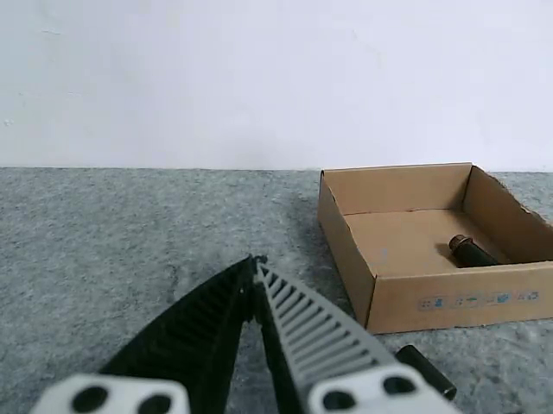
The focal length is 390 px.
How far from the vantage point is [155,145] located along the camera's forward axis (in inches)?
17.93

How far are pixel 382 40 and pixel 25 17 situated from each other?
1.180 feet

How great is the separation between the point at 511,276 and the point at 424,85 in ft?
0.81

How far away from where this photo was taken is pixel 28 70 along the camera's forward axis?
0.41m

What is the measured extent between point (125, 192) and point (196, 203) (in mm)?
82

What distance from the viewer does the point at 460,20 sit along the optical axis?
38.7 centimetres

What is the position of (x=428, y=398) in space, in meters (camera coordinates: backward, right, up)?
(-0.071, 0.027, -0.035)

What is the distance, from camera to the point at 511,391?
0.741 ft

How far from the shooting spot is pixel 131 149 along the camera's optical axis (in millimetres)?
459

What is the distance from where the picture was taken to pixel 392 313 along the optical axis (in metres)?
0.25

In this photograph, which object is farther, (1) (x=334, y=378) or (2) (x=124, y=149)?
(2) (x=124, y=149)

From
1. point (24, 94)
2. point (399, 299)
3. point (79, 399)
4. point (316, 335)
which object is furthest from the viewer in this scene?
point (24, 94)

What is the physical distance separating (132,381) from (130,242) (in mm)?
287

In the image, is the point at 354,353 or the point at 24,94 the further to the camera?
the point at 24,94

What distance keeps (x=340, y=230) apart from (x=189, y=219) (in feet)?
0.50

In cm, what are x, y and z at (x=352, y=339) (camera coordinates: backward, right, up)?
(-9.2, 1.8, -3.1)

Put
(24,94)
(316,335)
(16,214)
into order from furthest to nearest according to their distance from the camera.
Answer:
(24,94) > (16,214) > (316,335)

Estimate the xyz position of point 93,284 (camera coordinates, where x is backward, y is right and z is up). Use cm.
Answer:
(-29.8, -14.0, -5.8)

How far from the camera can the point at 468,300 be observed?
0.25m

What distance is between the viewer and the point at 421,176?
1.207ft

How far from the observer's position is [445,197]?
38.4 cm

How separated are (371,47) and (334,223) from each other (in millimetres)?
203

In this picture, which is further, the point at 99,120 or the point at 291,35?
the point at 99,120
